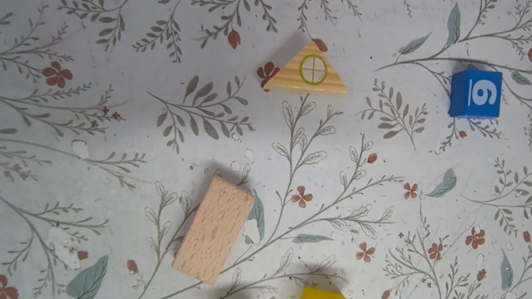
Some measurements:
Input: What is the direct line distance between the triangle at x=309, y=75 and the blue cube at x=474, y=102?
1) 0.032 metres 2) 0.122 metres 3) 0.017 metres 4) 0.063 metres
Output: 2) 0.122 metres
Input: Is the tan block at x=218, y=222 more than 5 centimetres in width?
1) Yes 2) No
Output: 2) No
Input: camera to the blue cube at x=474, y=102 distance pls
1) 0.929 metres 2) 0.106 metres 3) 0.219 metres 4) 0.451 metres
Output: 3) 0.219 metres
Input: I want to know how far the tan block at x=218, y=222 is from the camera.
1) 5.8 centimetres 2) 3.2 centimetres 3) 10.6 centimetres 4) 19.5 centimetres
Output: 4) 19.5 centimetres
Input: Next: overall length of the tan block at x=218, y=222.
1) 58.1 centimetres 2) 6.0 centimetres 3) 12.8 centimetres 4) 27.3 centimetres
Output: 2) 6.0 centimetres
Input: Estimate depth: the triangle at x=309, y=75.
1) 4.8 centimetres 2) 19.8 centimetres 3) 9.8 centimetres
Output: 2) 19.8 centimetres
